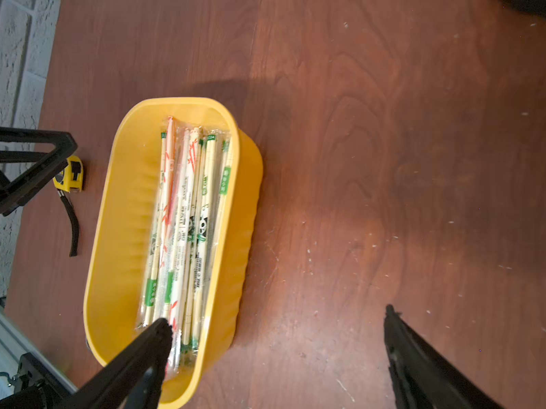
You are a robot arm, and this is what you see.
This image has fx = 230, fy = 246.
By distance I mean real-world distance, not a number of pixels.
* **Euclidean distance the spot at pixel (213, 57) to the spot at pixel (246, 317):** 274mm
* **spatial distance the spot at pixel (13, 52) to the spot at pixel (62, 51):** 167mm
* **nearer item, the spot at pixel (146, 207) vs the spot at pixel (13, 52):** the spot at pixel (146, 207)
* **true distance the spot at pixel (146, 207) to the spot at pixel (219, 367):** 185mm
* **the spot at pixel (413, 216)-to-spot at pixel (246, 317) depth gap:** 57mm
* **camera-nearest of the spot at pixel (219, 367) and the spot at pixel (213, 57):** the spot at pixel (219, 367)
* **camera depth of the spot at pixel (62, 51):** 445mm
